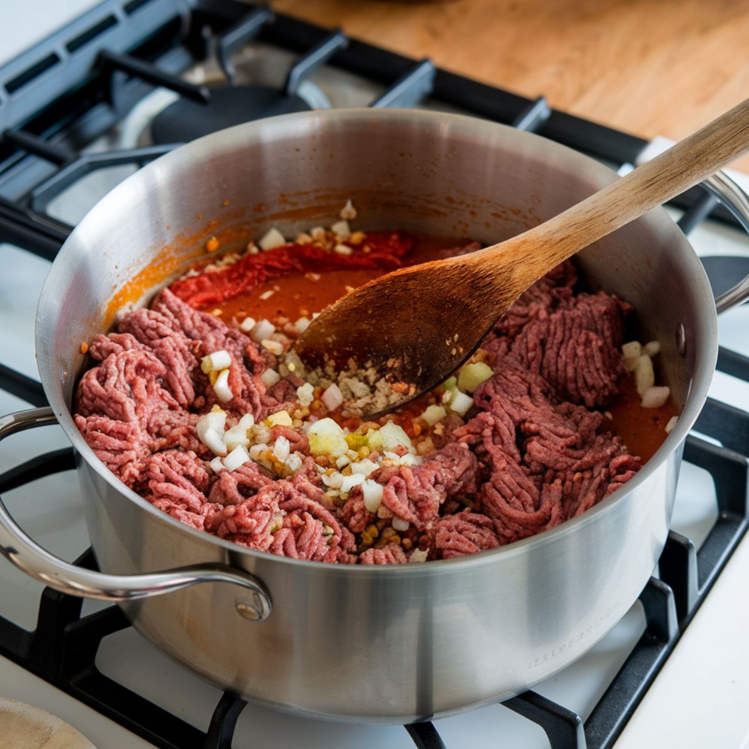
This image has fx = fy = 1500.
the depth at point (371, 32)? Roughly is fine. 85 centimetres.
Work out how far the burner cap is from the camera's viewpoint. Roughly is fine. 75 centimetres.
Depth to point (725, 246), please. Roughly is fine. 73 centimetres.
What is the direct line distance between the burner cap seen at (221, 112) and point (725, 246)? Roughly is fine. 26 centimetres.
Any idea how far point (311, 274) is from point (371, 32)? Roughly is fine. 20 centimetres.
